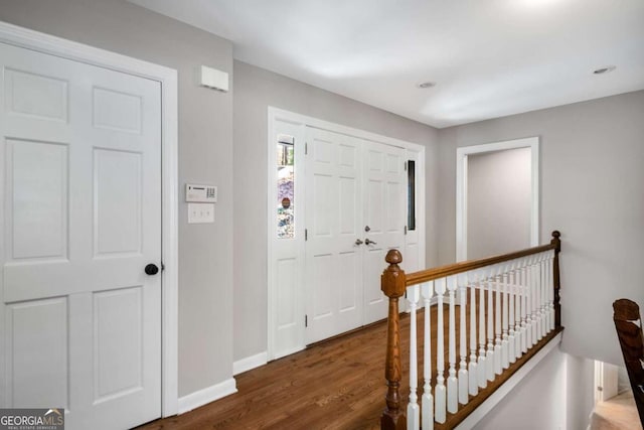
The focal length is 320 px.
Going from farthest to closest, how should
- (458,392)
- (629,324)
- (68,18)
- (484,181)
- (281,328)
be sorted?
1. (484,181)
2. (281,328)
3. (458,392)
4. (68,18)
5. (629,324)

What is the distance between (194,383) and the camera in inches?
82.7

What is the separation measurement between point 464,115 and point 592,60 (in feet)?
4.86

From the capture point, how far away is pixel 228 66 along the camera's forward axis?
226 cm

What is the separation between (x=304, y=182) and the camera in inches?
118

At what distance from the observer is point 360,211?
350cm

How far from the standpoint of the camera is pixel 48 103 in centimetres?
163

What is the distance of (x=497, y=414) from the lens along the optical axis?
244 centimetres

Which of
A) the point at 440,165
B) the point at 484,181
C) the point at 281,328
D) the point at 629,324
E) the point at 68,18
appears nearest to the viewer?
the point at 629,324

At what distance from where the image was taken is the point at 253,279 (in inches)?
104

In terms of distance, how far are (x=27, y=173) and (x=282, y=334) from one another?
2080 millimetres

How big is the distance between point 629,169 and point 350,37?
3072mm

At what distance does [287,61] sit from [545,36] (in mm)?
1821

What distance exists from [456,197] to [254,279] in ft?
10.0

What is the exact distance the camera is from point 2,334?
1.53 meters

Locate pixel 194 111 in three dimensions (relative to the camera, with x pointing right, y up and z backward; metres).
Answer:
(-0.82, 0.67, -2.10)

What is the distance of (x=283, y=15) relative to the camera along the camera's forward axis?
1.98 metres

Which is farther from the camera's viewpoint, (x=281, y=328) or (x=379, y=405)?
(x=281, y=328)

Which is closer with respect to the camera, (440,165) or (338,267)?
(338,267)

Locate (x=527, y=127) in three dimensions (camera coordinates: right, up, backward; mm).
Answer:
(2428, 1033, -3834)

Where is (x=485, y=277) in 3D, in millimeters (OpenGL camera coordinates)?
(1140, -435, -2266)

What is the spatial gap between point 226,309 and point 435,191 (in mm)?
3347

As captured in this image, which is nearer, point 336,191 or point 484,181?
point 336,191
